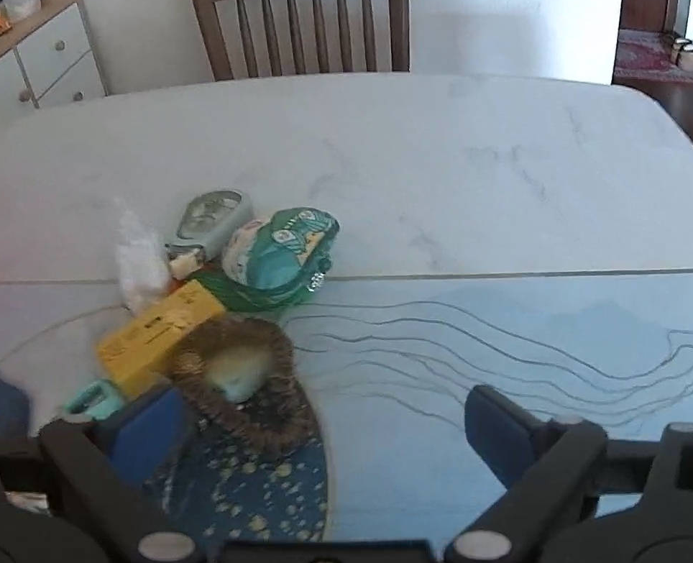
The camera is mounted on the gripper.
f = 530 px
(1) From this vantage point, how far off is the spot at (574, 177)?
A. 378 mm B. 223 mm C. 641 mm D. 132 mm
Solution: A
(2) Which is more close to camera, the spot at (572, 129) or the spot at (528, 335)?
A. the spot at (528, 335) B. the spot at (572, 129)
Solution: A
(3) The spot at (331, 173) is how far from the camera?
A. 1308 mm B. 406 mm C. 729 mm D. 226 mm
Solution: B
(4) Tell me the distance from the viewpoint to the spot at (278, 206).
A. 385 mm B. 641 mm C. 1069 mm D. 231 mm
Solution: A
(5) The spot at (585, 138) and the spot at (568, 69): which is further from the camera?
A. the spot at (568, 69) B. the spot at (585, 138)
Solution: A
